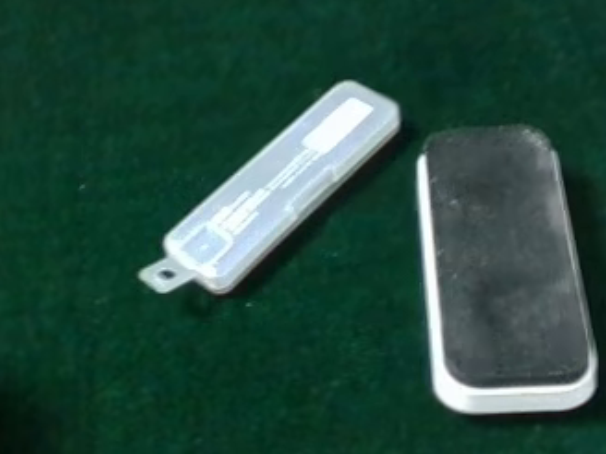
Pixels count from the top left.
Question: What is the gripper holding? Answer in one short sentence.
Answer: No gripper is visible, and nothing is seen being held.

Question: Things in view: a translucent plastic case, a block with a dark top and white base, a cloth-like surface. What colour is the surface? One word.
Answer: Green

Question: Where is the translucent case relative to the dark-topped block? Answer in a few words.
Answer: To the left of it

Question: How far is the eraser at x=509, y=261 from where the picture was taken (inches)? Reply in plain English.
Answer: 17.5 inches.

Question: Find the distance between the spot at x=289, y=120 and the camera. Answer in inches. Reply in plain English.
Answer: It's about 21.5 inches away.

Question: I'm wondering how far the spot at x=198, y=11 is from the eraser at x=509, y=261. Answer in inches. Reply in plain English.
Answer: The distance is about 9.8 inches.

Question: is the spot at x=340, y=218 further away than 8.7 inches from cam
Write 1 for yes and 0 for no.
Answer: 1

